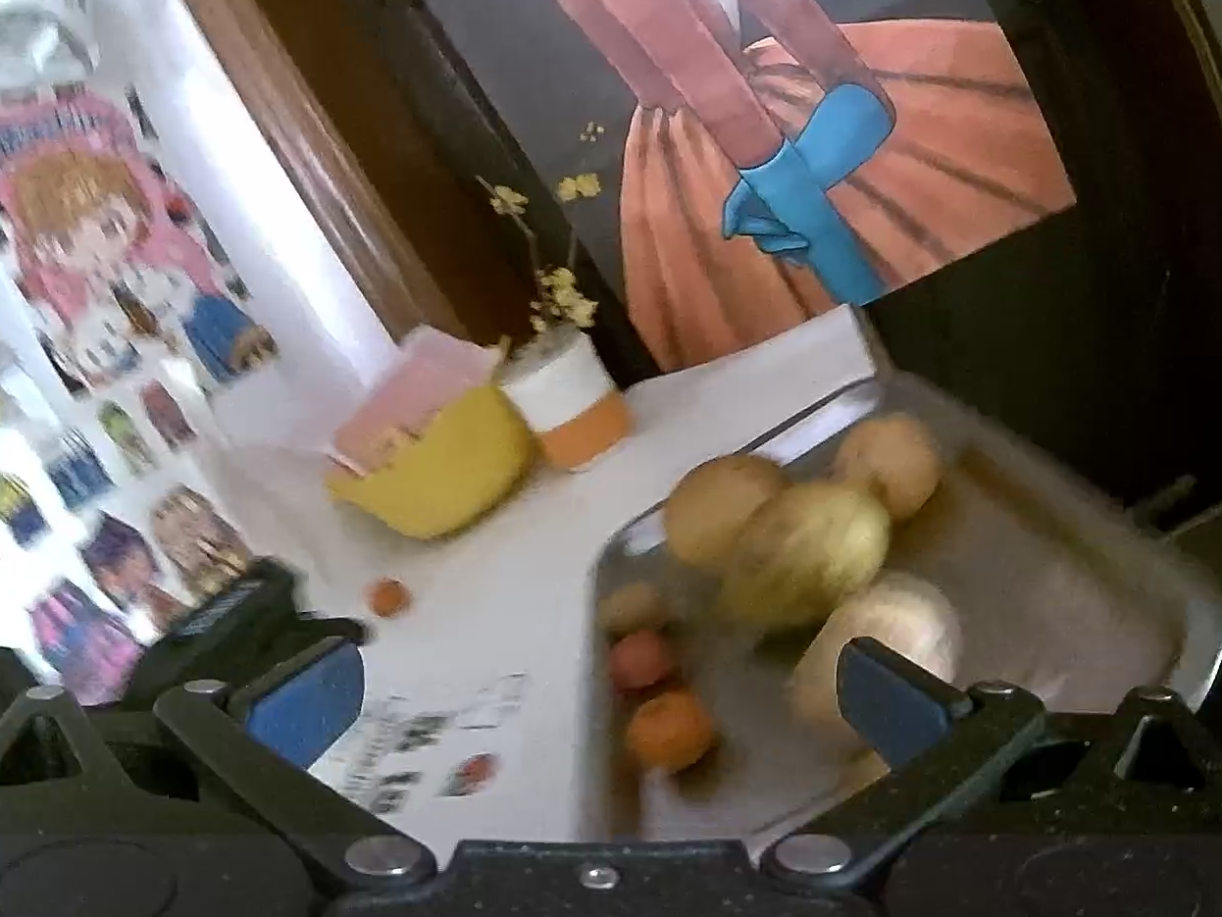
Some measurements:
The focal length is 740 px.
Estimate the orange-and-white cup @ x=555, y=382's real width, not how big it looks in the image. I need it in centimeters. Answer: 7.6
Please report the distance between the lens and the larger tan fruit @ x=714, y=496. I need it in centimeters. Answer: 32.2
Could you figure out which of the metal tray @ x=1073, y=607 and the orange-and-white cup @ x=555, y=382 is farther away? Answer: orange-and-white cup
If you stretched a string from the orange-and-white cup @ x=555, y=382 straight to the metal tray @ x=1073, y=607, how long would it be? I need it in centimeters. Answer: 44.1
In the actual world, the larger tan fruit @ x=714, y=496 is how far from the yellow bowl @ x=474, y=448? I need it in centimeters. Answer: 32.2
